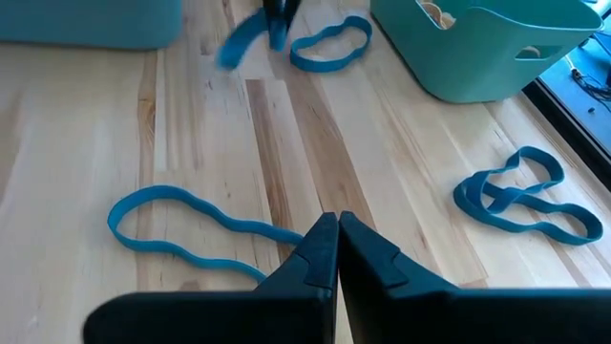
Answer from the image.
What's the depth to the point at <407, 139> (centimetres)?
33.9

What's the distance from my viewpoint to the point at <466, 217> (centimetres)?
29.6

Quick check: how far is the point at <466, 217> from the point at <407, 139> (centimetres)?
10.1

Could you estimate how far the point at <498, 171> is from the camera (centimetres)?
32.0

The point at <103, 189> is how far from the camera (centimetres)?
23.1

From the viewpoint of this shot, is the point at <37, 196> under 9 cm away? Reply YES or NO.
NO.

